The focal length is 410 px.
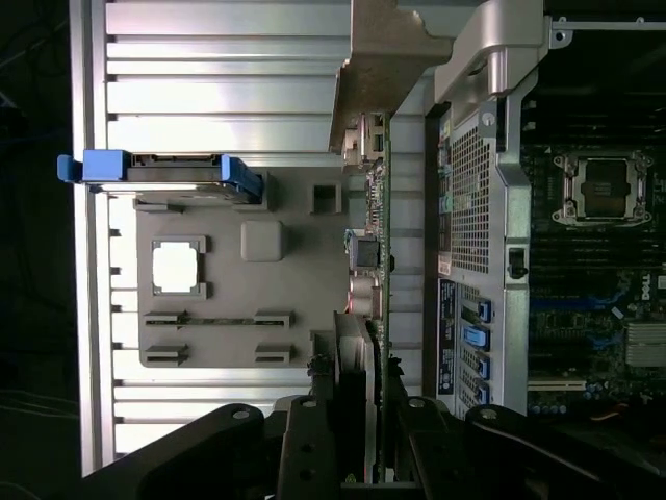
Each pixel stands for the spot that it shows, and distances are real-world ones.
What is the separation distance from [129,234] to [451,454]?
1.393 ft

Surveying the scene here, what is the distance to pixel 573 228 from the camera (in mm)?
410

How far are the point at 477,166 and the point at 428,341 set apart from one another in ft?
0.63

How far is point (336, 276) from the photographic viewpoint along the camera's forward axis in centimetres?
42.6

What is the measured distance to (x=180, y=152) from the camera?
0.43 m

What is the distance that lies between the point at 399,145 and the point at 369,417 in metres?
0.35

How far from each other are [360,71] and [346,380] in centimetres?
9.0

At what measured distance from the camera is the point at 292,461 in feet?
0.26

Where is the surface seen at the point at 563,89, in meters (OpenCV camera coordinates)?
(0.226, -0.162, 0.395)

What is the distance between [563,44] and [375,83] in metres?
0.21

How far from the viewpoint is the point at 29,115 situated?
4.210 feet

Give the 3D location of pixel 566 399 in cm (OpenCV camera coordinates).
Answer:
(24.1, 14.8, 41.6)

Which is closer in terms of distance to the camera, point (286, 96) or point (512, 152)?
point (512, 152)

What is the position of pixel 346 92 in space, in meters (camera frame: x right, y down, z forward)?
(0.004, -0.049, 0.122)

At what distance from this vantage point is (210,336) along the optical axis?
42.4 cm

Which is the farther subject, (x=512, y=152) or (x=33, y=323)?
(x=33, y=323)

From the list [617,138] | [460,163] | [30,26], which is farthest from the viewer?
[30,26]

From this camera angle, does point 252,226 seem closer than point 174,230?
Yes

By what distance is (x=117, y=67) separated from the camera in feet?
1.39

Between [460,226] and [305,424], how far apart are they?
28.7 cm

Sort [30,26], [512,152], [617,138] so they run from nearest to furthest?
[512,152]
[617,138]
[30,26]

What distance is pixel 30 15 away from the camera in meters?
1.27

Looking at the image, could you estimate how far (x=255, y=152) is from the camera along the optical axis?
0.43m
